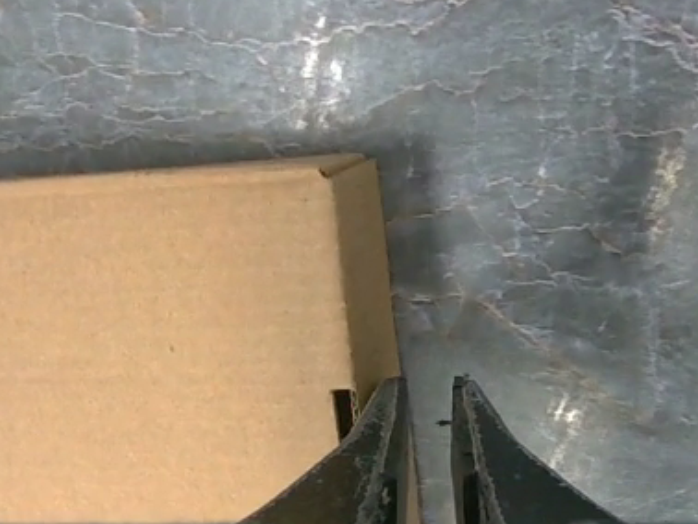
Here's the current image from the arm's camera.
- Depth of point (270, 202) from the viewer?
- The camera is 13.0 centimeters from point (270, 202).
- Work out how far point (91, 119) is from the camera's viewpoint.
- 17.2 centimeters.
- Tell me if point (388, 205) is beyond 10 centimeters from the camera. Yes or no?
- yes
- I need the actual distance from point (91, 119) to point (122, 303), not the on-screen one.
- Just about 5.1 centimeters.
- Give me the range from the camera to point (122, 303).
- 14.4 centimeters from the camera.
- What distance is point (359, 338) from the camera at?
- Depth: 13.8 centimeters.
